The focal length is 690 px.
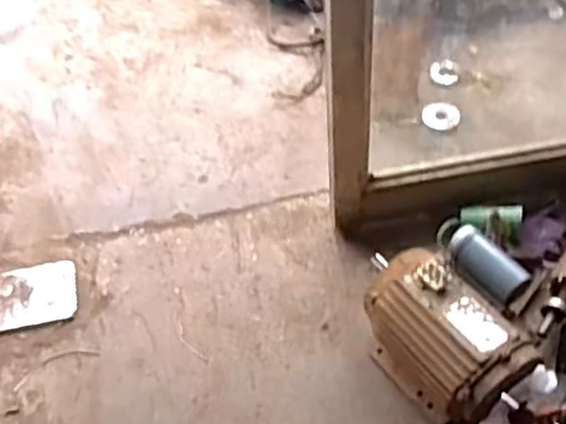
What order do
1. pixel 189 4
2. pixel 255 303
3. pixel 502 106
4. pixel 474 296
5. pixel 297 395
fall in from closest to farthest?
1. pixel 474 296
2. pixel 297 395
3. pixel 255 303
4. pixel 502 106
5. pixel 189 4

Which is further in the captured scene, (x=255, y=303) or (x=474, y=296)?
(x=255, y=303)

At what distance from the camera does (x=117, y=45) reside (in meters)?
1.79

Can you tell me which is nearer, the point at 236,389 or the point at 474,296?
the point at 474,296

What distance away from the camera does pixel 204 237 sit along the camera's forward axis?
1.30 m

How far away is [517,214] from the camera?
3.870 ft

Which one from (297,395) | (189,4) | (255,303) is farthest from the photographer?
(189,4)

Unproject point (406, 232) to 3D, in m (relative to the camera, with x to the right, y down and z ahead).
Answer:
(0.223, 0.041, 1.248)

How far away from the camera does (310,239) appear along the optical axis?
4.165ft

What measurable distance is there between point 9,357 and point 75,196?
1.276ft

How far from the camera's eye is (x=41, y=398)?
110.3cm

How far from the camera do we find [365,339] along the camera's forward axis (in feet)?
3.66

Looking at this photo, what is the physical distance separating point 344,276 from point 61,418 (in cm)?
53.3

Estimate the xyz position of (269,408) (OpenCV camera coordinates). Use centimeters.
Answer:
(-2.1, 31.4, 105.6)

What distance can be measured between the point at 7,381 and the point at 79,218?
1.222 ft

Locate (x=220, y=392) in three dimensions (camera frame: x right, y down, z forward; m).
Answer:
(-0.101, 0.292, 1.078)

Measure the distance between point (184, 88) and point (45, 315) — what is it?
652mm

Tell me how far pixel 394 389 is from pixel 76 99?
1.03m

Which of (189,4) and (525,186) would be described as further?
(189,4)

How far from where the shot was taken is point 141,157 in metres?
1.48

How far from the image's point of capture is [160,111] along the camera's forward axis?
1.56 metres

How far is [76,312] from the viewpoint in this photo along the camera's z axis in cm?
121.1

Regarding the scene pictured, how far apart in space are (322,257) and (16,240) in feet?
1.95
